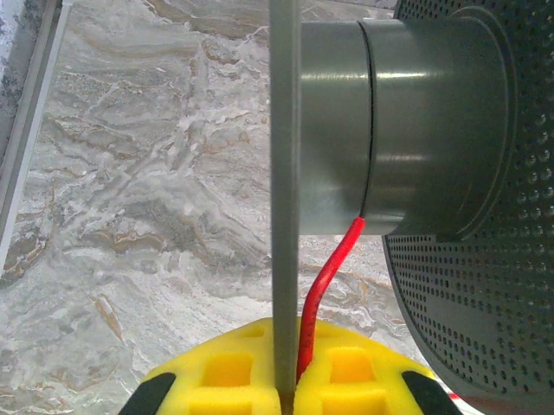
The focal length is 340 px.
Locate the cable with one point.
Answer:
(325, 286)

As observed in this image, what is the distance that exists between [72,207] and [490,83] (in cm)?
40.3

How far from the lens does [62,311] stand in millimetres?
347

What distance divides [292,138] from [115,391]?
384mm

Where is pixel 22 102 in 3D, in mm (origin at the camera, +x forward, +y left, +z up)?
(401, 309, 126)

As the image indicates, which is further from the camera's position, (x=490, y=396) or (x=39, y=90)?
(x=39, y=90)

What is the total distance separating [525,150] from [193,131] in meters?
0.369

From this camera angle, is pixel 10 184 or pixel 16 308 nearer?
pixel 16 308

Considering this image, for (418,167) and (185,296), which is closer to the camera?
(418,167)

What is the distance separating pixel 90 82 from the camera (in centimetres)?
41.0

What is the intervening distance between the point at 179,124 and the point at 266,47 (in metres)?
0.159

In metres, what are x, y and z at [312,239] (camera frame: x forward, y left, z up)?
(0.396, -0.037, -0.037)

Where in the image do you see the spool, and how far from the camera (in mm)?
(415, 130), 99 mm

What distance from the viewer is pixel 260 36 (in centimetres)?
45.3

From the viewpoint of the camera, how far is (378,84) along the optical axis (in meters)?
0.097

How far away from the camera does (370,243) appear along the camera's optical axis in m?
0.404

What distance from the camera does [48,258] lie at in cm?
35.8

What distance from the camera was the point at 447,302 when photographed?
0.443ft

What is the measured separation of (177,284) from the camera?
36.7 cm
